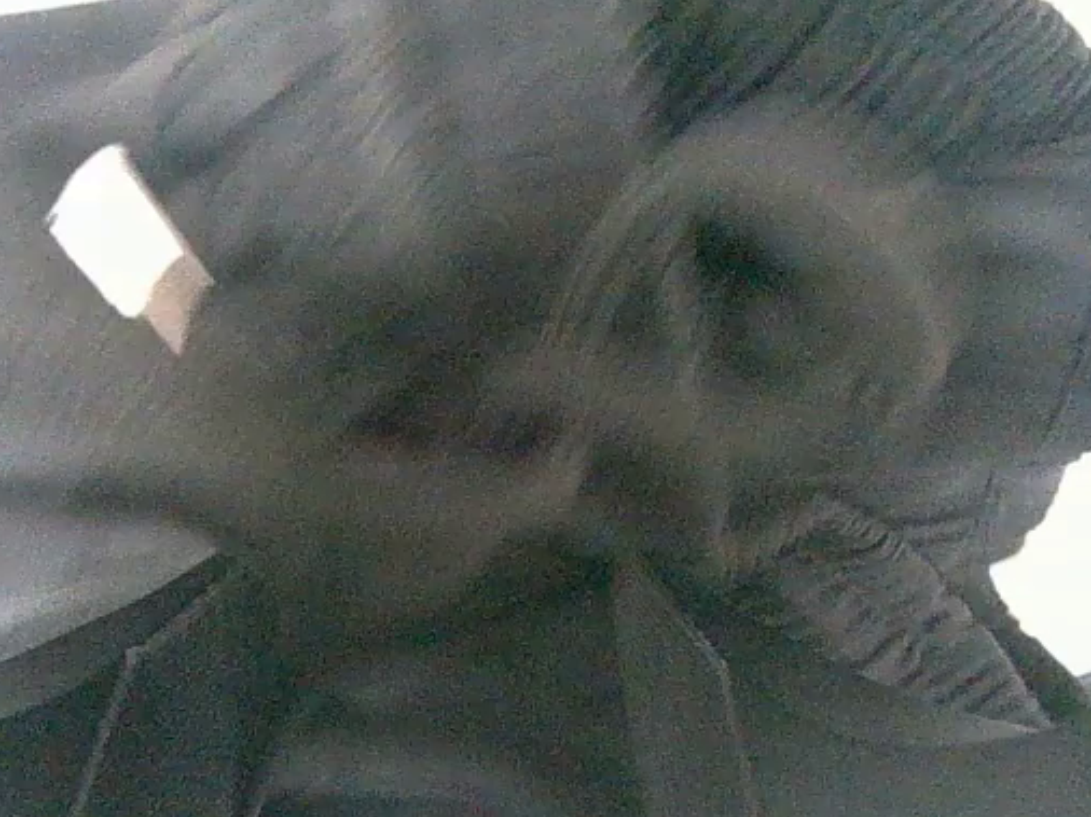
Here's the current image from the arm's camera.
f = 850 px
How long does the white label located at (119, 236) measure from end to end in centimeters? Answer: 2.4 cm
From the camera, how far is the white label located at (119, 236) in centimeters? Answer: 10.9 cm
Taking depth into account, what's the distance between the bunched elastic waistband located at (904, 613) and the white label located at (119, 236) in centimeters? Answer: 12.1 cm
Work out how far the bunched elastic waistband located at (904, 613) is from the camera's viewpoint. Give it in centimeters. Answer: 12.2 cm
